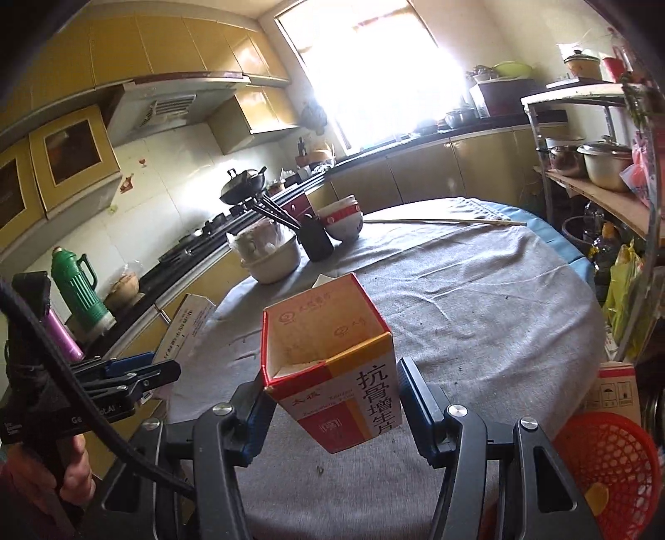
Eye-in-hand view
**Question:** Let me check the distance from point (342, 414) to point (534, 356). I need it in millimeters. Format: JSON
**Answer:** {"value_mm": 217}

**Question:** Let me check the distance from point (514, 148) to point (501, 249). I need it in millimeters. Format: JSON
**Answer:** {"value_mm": 1291}

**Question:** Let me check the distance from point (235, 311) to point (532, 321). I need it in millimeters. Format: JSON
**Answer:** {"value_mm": 624}

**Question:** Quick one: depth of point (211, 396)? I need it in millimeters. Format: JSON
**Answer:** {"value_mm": 370}

